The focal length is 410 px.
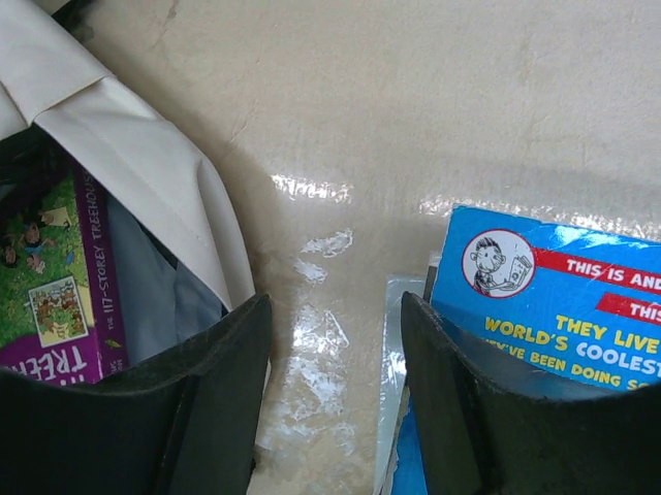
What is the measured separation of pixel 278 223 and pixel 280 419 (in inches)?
4.90

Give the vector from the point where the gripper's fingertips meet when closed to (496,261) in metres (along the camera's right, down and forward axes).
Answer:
(0.054, -0.015, -0.015)

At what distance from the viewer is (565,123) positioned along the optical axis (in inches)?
8.16

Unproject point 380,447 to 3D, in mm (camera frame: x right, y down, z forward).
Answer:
(23, 106, 222)

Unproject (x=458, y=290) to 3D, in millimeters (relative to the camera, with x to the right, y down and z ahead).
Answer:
(41, 12, 138)

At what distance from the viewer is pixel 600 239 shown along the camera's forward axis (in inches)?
4.95

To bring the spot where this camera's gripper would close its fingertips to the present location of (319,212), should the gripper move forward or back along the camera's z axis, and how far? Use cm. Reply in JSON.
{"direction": "forward", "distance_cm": 9.5}

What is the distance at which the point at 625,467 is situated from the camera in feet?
0.125

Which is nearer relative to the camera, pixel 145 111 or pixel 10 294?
pixel 145 111

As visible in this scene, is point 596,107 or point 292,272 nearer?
point 596,107

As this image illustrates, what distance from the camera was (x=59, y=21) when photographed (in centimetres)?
28.4

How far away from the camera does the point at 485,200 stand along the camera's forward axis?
0.219 metres

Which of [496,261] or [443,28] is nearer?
[496,261]

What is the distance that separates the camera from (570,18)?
0.205 meters

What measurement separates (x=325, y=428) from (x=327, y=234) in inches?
4.70

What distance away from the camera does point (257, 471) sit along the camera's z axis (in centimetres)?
26.3

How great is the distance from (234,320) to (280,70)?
0.188 metres

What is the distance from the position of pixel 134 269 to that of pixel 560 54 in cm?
27.7

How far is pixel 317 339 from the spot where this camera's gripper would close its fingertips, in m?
0.106

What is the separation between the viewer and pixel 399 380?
0.709 ft

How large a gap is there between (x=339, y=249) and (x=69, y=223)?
0.167 meters

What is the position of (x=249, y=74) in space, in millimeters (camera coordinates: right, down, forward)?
(-56, -113, 253)

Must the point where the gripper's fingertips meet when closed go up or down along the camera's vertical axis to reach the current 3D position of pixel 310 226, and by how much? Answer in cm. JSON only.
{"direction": "up", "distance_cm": 3.5}

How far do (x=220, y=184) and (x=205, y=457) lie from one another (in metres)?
0.170

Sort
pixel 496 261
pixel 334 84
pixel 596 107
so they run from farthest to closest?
pixel 334 84, pixel 596 107, pixel 496 261

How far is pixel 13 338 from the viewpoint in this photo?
263 millimetres

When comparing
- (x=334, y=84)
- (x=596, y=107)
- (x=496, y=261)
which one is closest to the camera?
(x=496, y=261)
